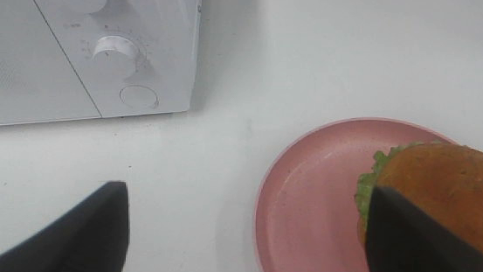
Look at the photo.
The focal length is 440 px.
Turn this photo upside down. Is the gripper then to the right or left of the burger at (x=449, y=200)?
Right.
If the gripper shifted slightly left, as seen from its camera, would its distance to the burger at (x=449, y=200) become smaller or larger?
Larger.
